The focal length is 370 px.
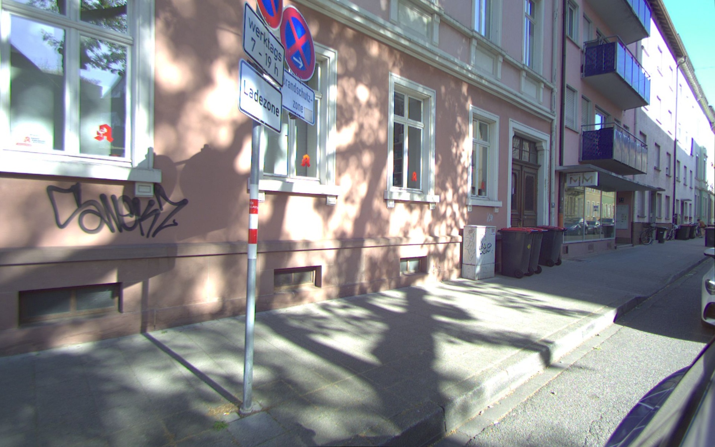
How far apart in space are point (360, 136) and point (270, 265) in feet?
8.06

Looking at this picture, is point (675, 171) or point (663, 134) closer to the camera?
point (663, 134)

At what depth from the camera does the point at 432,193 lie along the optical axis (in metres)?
7.08

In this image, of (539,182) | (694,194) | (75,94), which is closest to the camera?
(75,94)

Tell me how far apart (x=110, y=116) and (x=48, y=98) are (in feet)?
1.80

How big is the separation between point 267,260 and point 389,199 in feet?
8.21

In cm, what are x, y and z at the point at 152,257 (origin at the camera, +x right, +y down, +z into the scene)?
(-211, 38, 389)

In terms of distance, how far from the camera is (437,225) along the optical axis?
287 inches

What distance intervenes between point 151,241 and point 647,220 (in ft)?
76.1

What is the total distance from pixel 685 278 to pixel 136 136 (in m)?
12.2

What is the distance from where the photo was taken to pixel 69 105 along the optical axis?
3625mm

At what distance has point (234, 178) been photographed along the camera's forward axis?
4.57 metres

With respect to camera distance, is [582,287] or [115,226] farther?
[582,287]

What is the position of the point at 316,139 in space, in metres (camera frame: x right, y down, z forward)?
(-0.56, -1.17, 5.65)

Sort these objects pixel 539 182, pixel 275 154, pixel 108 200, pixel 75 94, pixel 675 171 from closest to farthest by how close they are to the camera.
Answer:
pixel 108 200 → pixel 75 94 → pixel 275 154 → pixel 539 182 → pixel 675 171

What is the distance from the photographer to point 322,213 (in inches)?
214

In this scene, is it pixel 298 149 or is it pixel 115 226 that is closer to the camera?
pixel 115 226

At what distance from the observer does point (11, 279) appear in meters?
3.18

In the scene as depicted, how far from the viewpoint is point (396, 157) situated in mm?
7791

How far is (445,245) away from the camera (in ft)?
24.2

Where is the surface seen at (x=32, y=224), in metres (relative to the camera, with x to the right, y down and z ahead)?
(-2.88, 0.04, 3.32)

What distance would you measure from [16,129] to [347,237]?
3935 millimetres

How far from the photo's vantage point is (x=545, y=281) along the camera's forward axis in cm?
760
